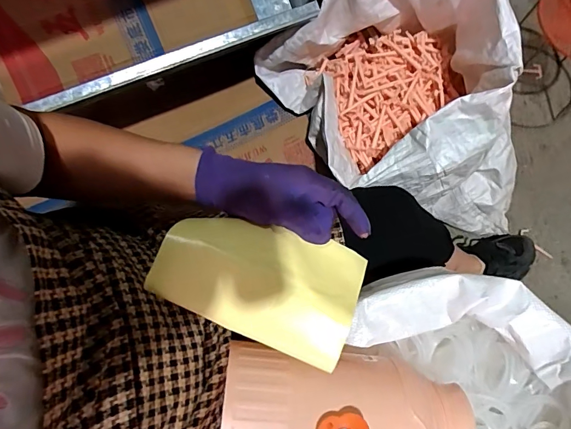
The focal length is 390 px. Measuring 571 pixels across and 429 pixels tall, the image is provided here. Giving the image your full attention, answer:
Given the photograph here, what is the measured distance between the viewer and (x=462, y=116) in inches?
25.80

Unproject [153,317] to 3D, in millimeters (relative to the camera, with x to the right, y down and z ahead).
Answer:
(-124, 97, 367)

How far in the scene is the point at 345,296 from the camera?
36.9 cm

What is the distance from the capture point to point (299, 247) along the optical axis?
381 mm

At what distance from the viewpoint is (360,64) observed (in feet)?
2.73

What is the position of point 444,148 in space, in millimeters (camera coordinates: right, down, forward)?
(279, -115, 687)

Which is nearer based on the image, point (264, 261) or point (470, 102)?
point (264, 261)

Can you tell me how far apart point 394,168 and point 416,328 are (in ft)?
1.03

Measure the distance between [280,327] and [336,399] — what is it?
3.30 inches

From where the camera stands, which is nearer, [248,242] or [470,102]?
[248,242]

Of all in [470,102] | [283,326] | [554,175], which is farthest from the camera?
[554,175]

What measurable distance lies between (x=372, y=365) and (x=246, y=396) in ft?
0.44

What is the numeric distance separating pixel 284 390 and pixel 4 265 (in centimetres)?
24.3

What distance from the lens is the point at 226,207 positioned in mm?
389

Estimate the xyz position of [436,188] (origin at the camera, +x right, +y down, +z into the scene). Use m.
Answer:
(0.316, -0.053, 0.817)

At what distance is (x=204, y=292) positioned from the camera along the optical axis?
14.15 inches

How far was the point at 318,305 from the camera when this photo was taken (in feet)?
1.18

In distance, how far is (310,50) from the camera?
843 mm

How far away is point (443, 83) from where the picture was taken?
0.82m

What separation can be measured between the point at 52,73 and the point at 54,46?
5.7 centimetres

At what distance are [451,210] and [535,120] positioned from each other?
403 mm

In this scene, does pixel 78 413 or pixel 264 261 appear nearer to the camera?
pixel 78 413

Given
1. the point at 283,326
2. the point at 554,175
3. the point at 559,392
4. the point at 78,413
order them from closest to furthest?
the point at 78,413
the point at 283,326
the point at 559,392
the point at 554,175
